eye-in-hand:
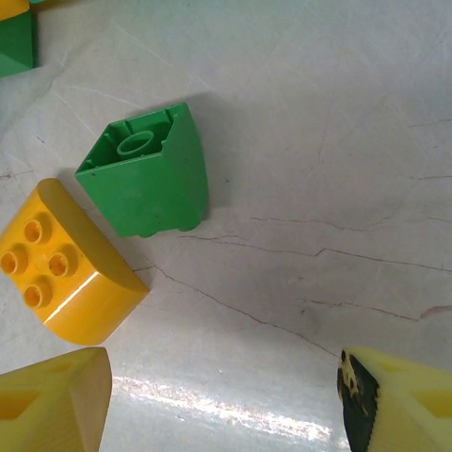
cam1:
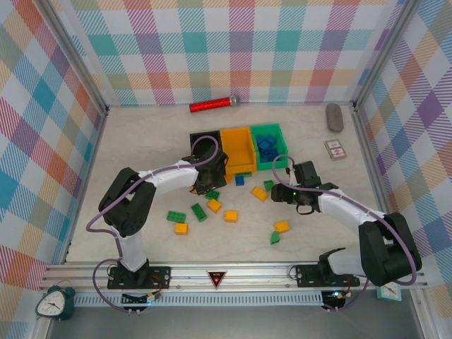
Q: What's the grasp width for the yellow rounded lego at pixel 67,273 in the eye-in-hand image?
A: The width across the yellow rounded lego at pixel 67,273 in the eye-in-hand image works out to 1.4 inches.
